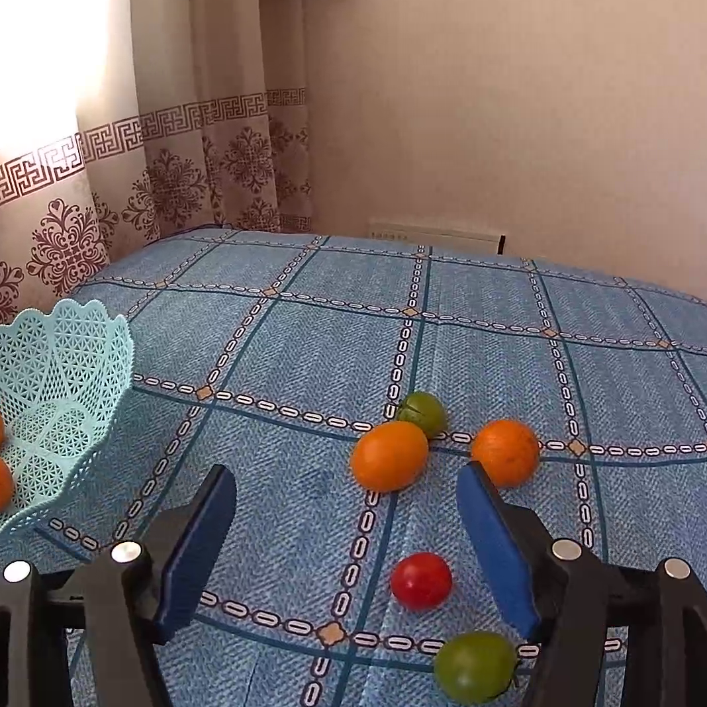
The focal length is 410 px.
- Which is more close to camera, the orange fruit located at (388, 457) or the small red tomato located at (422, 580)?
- The small red tomato.
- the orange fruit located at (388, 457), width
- Roughly 4.3 cm.
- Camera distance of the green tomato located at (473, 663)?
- Roughly 12.3 cm.
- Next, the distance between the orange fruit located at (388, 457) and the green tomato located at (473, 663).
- Roughly 11.1 cm.
